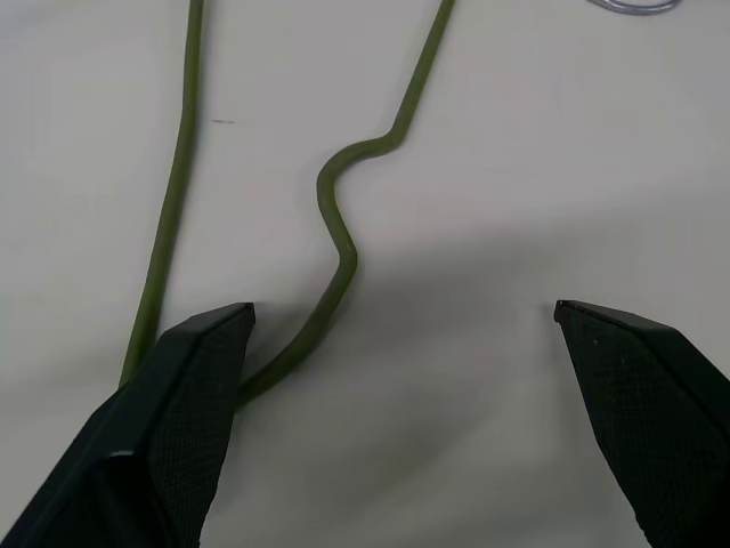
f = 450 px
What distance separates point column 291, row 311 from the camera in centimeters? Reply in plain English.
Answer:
10.3 cm.
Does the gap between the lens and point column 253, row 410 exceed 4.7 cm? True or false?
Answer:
true
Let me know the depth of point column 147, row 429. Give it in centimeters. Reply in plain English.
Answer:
5.8 cm from the camera.
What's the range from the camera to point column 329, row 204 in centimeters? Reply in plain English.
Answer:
Looks like 11.0 cm.
